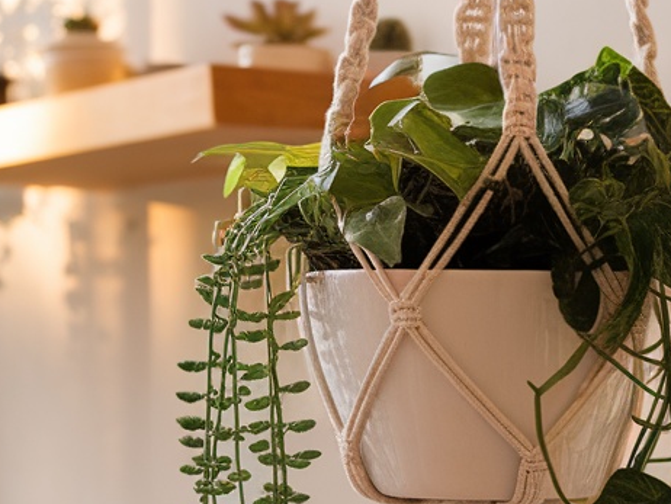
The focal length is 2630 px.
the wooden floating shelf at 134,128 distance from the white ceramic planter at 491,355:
1.36 m
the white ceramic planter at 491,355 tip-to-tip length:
0.17 m
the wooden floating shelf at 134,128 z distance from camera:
2.60 m
